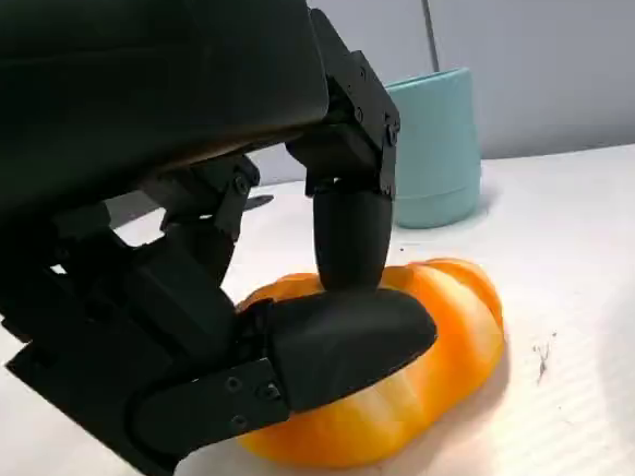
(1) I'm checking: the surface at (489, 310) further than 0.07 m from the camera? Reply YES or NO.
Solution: YES
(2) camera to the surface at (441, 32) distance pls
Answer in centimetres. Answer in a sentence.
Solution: The distance between the lens and the surface at (441, 32) is 39.8 cm.
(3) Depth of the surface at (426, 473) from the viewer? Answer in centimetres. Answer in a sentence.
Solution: The depth of the surface at (426, 473) is 11.8 cm.
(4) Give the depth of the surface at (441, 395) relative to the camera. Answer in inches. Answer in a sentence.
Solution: The z-distance from the camera to the surface at (441, 395) is 4.9 in.
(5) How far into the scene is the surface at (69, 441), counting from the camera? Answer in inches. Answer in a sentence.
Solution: Looking through the camera, the surface at (69, 441) is about 6.9 in away.
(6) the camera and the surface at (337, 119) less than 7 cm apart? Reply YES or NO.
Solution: NO
